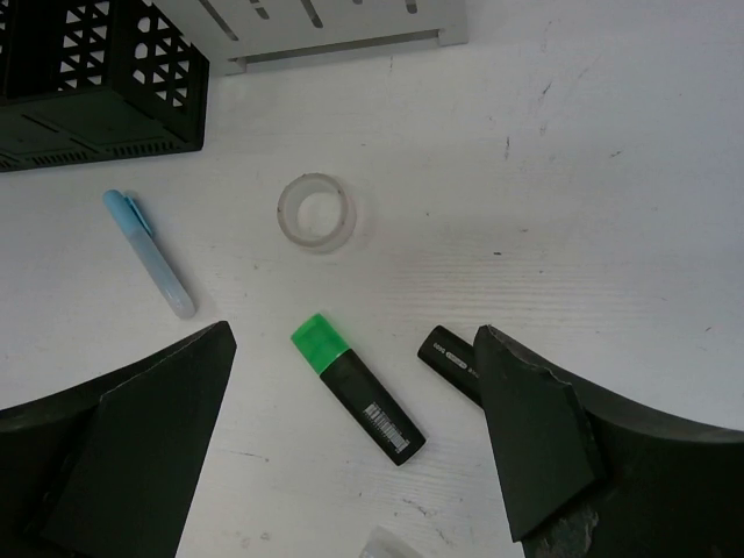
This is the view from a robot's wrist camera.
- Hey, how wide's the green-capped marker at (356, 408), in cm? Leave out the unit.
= 2.6
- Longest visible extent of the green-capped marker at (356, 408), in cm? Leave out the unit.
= 10.4
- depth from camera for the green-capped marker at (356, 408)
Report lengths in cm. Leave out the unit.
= 27.7
